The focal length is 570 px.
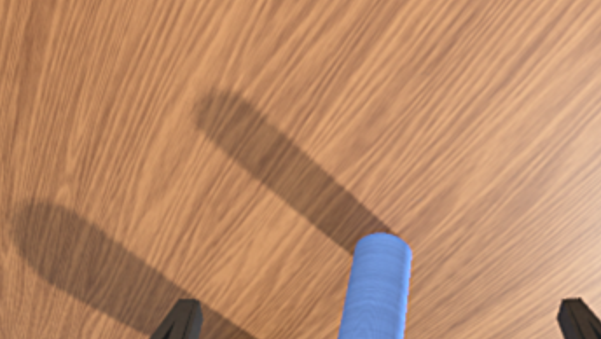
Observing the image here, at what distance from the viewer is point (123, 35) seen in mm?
241

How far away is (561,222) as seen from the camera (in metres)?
0.254

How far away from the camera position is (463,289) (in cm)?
29.7

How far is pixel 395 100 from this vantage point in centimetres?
23.3

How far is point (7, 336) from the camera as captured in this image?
1.559ft

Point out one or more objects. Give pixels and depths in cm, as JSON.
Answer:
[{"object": "cylinder", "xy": [373, 317], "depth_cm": 24.3}]

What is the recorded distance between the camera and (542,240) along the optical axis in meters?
0.263

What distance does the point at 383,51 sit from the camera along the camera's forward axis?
220 millimetres
